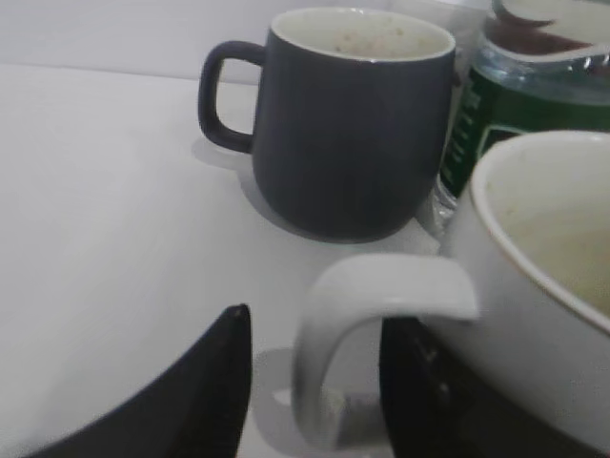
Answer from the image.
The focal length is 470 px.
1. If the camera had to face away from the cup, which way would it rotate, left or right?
left
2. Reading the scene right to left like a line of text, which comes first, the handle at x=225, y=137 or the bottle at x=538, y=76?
the bottle
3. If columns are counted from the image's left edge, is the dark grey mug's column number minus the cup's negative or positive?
negative
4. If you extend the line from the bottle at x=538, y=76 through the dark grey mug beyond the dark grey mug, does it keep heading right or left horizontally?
left
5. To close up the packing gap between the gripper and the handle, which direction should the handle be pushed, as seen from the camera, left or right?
right
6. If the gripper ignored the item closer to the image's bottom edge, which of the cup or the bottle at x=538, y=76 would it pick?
the bottle
